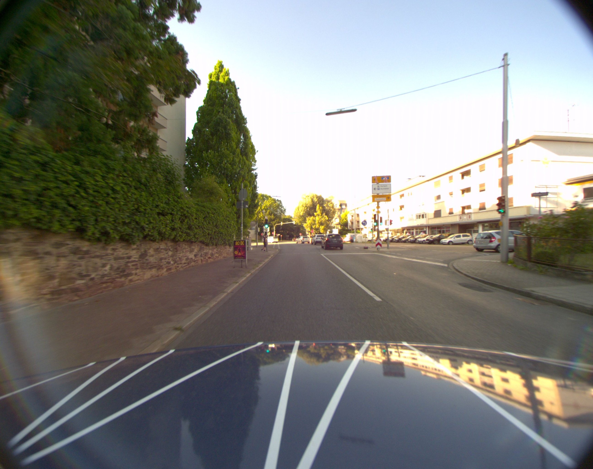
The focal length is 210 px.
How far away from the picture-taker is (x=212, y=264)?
1106 cm

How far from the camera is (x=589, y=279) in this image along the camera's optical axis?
6164 millimetres

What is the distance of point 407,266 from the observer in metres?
10.6

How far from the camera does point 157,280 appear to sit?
7.10m

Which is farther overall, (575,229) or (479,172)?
(479,172)

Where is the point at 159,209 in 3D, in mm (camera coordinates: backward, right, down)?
(-6604, -4391, -854)

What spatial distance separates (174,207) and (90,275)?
336 centimetres

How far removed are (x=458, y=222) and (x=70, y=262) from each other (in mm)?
41451

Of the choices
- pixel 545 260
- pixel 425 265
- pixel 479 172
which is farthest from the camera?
pixel 479 172

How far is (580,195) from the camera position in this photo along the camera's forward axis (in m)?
23.4

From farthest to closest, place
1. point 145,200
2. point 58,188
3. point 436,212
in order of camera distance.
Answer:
point 436,212
point 145,200
point 58,188

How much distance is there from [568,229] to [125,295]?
1323cm

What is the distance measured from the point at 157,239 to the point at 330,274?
6400 mm

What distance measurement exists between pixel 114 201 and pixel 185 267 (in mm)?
4328

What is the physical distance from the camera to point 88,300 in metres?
4.81

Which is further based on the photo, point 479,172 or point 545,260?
point 479,172

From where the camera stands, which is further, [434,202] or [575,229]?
[434,202]

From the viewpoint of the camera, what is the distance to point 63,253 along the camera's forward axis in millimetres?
4305

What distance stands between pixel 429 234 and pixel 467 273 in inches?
1489

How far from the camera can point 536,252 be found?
8.74 metres

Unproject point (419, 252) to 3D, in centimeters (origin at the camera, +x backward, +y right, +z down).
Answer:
(-1742, 1015, 127)

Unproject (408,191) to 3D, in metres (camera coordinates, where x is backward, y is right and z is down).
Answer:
(-48.00, 25.48, -10.45)

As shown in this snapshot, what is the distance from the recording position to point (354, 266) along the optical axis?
1039 centimetres
